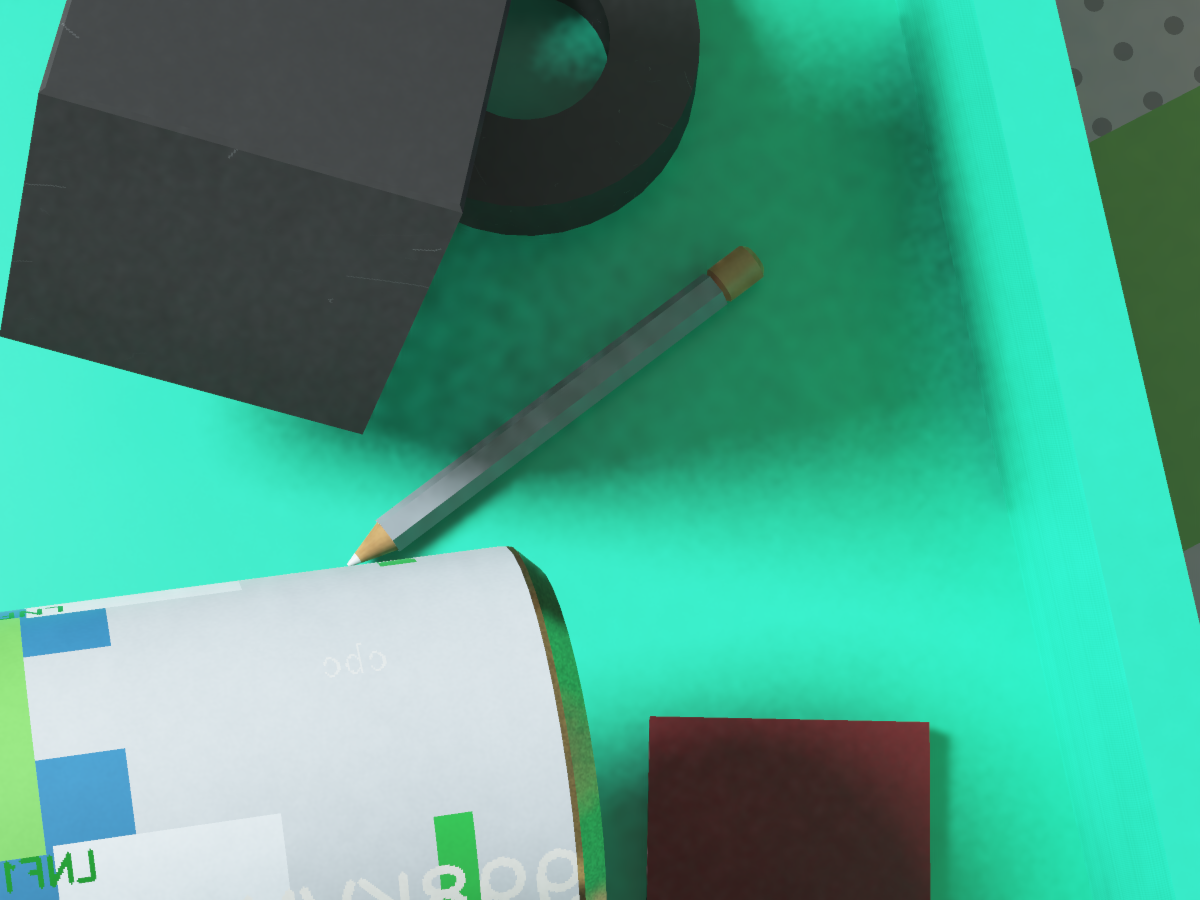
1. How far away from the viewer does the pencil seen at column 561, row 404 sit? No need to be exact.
~57 centimeters
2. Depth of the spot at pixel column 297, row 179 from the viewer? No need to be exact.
~46 centimeters
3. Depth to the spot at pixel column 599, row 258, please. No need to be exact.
~58 centimeters
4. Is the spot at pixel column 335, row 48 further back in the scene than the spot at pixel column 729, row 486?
nope
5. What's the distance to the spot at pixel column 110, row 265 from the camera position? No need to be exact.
~49 centimeters
